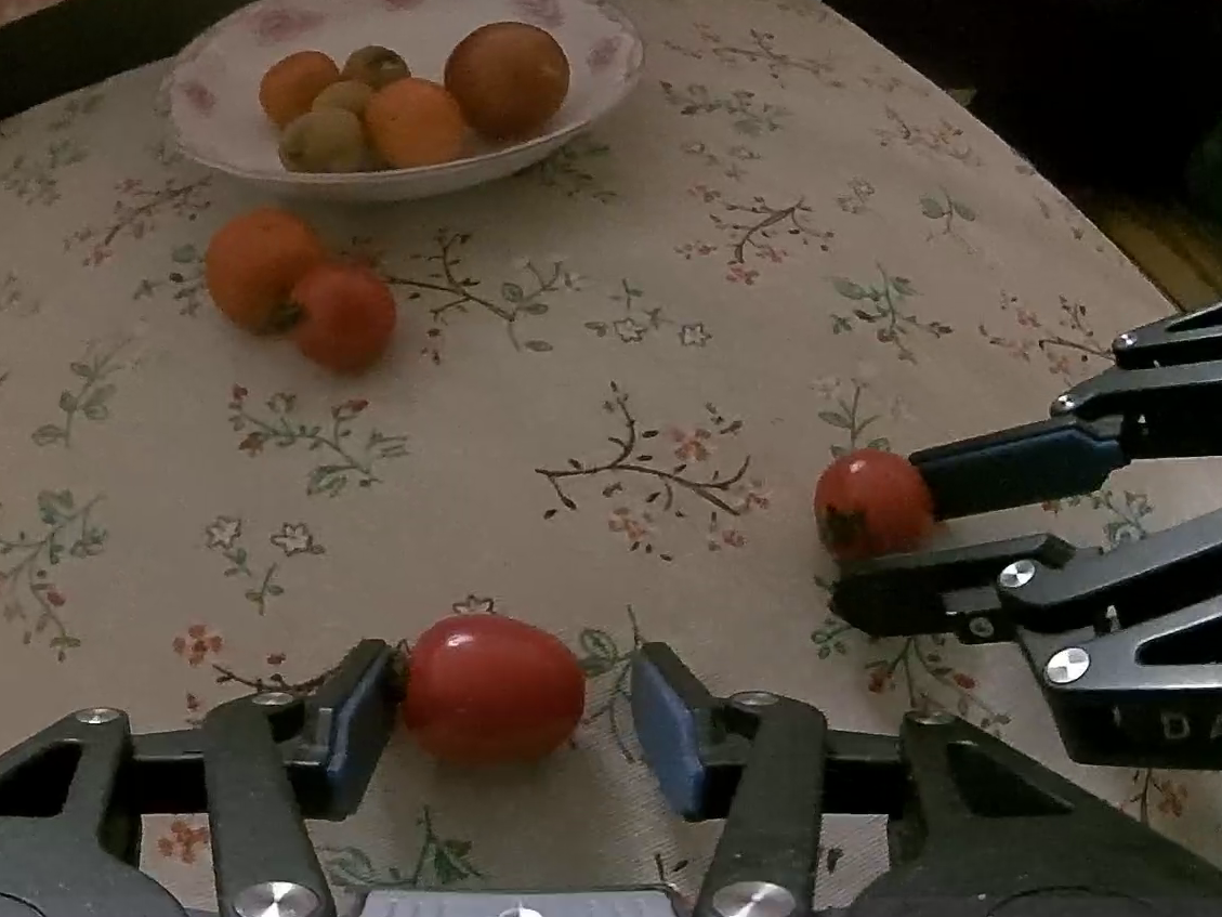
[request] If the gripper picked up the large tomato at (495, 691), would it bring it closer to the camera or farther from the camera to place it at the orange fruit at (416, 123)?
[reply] Farther
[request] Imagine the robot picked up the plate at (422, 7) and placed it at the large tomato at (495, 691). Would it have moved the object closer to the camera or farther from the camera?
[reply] Closer
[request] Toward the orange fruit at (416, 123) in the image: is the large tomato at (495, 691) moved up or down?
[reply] Up
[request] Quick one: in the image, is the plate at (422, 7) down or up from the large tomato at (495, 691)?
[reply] Up
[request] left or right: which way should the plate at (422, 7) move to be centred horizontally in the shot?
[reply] Right
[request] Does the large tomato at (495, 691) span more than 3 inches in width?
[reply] No
